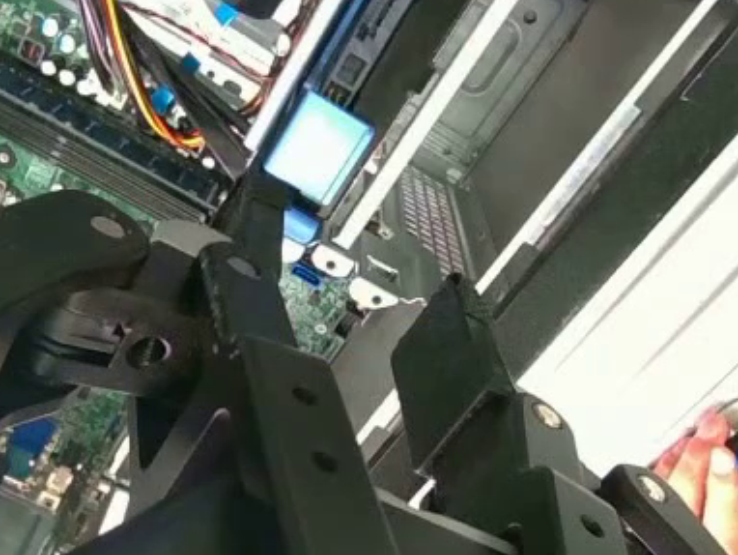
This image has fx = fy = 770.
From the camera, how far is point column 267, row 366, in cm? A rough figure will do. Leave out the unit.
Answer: 9
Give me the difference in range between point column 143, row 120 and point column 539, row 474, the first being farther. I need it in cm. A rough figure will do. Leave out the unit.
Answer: 24
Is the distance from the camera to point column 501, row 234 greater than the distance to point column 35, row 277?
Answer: yes
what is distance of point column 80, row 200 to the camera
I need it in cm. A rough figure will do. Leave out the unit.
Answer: 11
